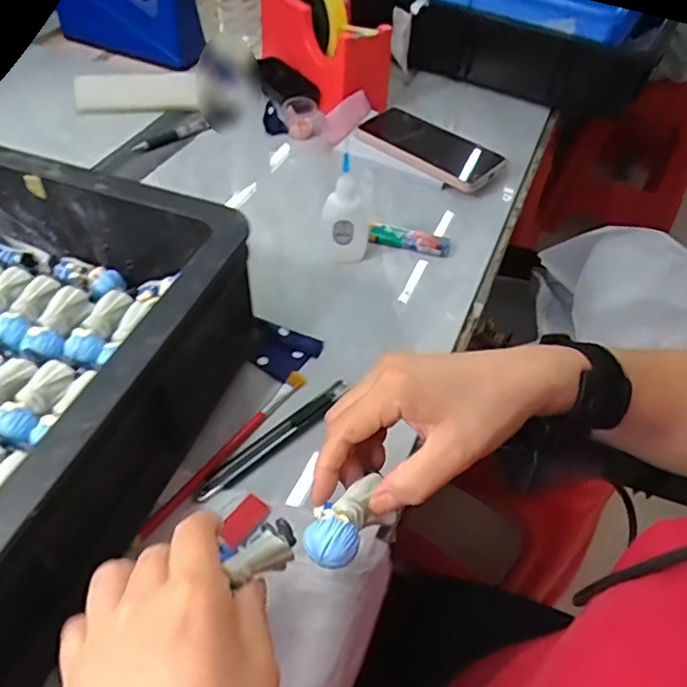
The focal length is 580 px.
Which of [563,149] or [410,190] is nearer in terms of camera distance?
[410,190]

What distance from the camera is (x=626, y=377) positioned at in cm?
31.9

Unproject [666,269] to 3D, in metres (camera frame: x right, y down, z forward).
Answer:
(0.307, -0.070, 0.545)

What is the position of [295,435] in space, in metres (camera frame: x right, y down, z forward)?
(-0.032, 0.062, 0.399)

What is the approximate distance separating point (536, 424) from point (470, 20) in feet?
1.470

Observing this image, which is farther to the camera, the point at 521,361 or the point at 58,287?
the point at 58,287

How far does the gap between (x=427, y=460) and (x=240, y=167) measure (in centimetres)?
41.3

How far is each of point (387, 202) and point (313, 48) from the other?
197 mm

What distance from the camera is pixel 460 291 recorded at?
47.5 cm

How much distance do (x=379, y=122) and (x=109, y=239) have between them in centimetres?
32.5

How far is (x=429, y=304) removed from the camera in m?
0.470

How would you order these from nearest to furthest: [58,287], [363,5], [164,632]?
[164,632] → [58,287] → [363,5]

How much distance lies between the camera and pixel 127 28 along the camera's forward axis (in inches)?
28.53

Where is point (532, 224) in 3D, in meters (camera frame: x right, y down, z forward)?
(0.324, -0.203, 0.987)

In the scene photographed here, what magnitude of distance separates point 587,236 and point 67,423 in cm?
50.2

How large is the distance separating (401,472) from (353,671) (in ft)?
0.393

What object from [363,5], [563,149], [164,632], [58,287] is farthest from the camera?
[563,149]

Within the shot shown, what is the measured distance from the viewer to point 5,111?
685 millimetres

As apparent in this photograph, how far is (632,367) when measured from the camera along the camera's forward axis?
322 mm

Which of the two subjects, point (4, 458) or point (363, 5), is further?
point (363, 5)

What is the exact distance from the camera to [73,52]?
760 millimetres

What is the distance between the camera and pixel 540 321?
0.644 meters

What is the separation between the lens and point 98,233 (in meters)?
0.415
